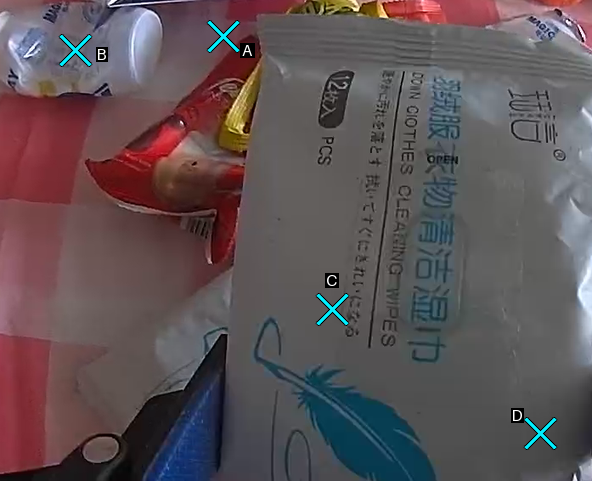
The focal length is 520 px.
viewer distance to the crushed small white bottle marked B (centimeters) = 21
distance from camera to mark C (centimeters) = 10
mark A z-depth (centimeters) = 25
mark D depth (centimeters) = 9
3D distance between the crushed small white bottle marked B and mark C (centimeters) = 18
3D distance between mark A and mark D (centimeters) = 23
